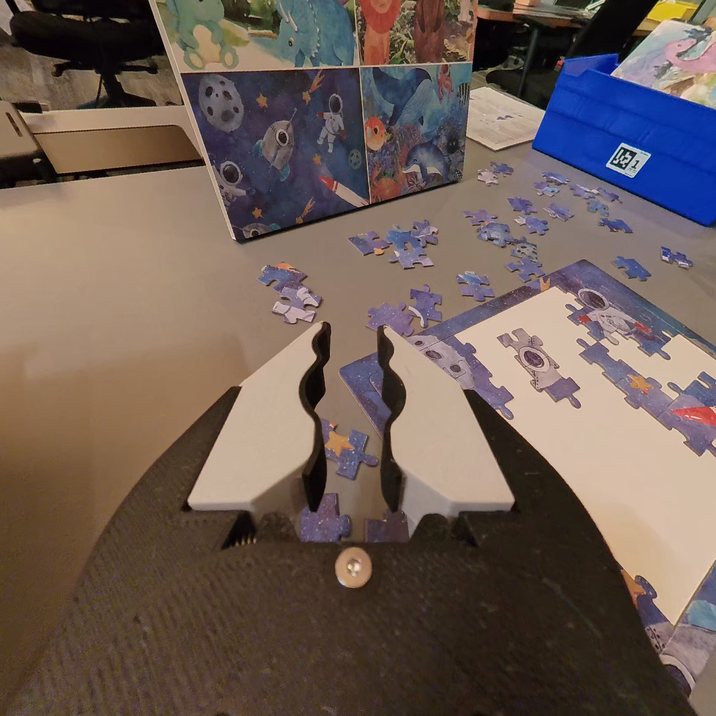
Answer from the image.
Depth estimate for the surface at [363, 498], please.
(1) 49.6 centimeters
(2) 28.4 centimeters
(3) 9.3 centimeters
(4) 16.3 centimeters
4
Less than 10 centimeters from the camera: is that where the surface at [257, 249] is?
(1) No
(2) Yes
1
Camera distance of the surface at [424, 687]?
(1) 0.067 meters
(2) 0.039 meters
2
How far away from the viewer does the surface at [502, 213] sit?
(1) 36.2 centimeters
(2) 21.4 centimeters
1
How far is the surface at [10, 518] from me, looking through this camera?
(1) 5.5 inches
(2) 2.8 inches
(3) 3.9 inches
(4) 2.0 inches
1
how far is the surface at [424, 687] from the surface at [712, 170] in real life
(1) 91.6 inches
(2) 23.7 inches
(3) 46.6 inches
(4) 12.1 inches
2
